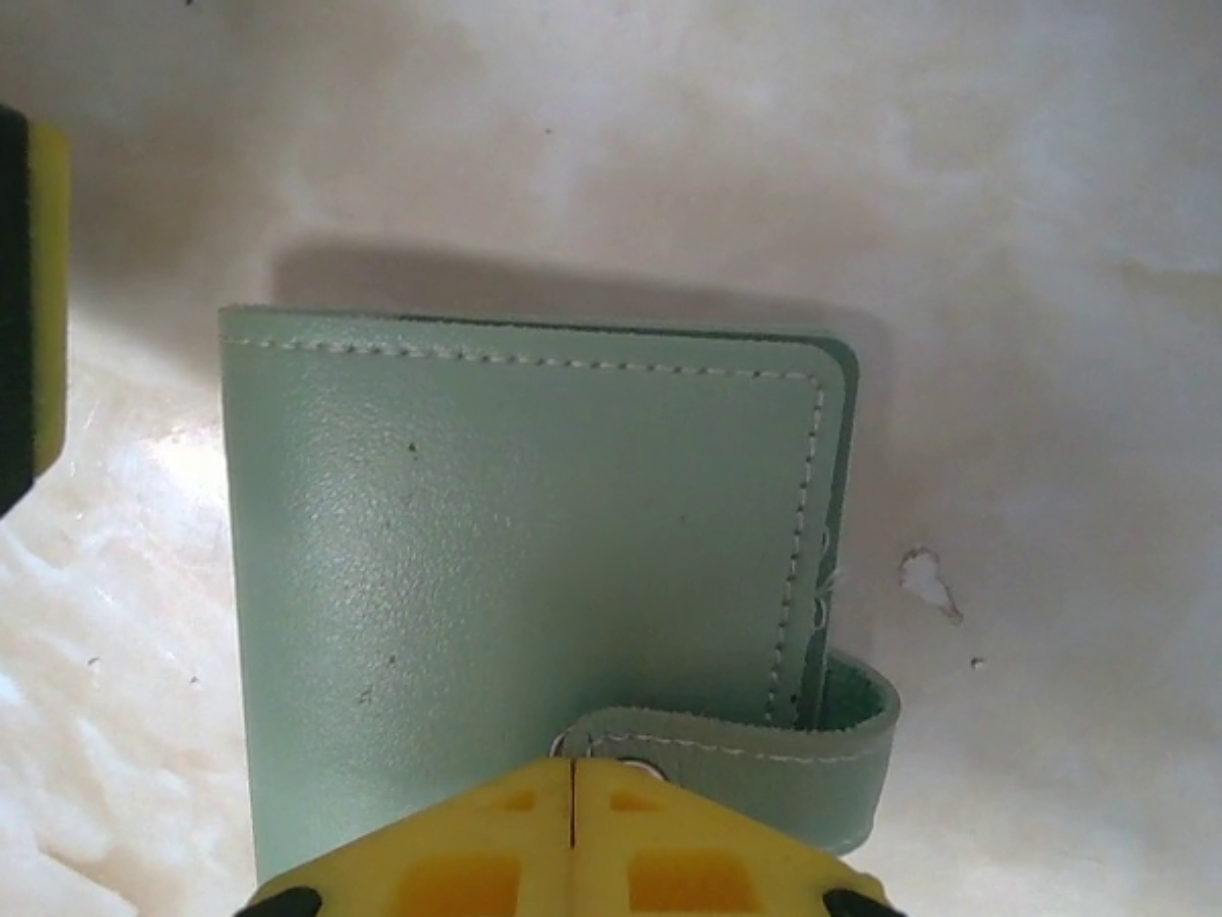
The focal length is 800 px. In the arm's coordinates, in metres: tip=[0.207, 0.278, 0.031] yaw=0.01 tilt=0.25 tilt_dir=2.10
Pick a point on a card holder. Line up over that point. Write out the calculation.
Card holder: at (510, 551)
Where the gripper would land: (583, 760)
Offset right in the picture ≈ -0.009 m
Offset up in the picture ≈ 0.028 m
Picture right, in the arm's axes = (cos(yaw), sin(yaw)) = (cos(0.01), sin(0.01)) = (1.000, 0.010)
Picture up, in the arm's axes = (-sin(yaw), cos(yaw)) = (-0.010, 1.000)
Move = offset right × picture right + offset up × picture up = -0.009 × (1.000, 0.010) + 0.028 × (-0.010, 1.000) = (-0.009, 0.028) m
New position = tip + move = (0.207, 0.278) + (-0.009, 0.028) = (0.198, 0.306) m
Length of the move = √((-0.009)² + 0.028²) = 0.029 m
Lined up already (within 0.02 m)? 0.029 ≥ 0.02, so no
